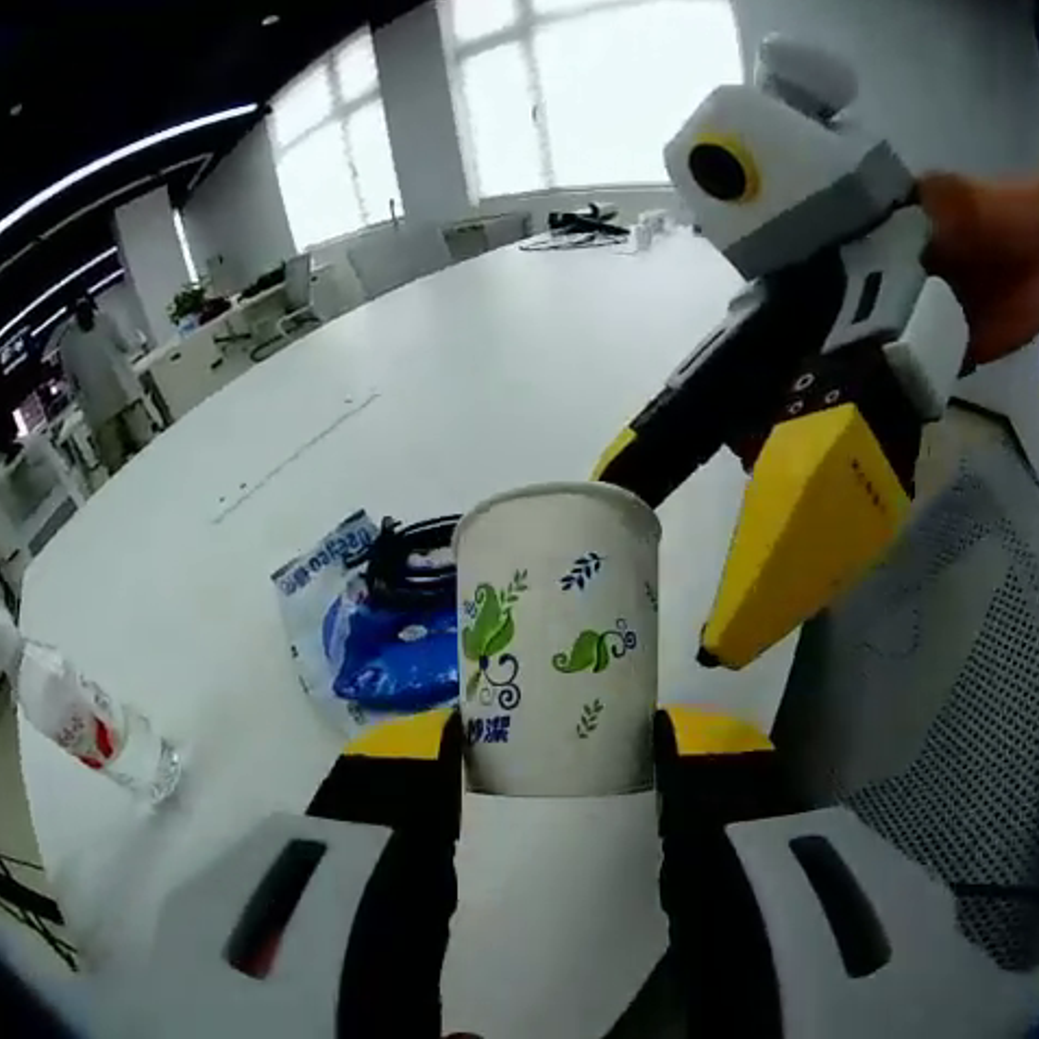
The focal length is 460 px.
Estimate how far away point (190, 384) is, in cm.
230.6
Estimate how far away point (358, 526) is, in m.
0.36
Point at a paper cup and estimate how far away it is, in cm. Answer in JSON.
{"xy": [556, 558], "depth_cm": 11.5}
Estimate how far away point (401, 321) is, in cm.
89.6
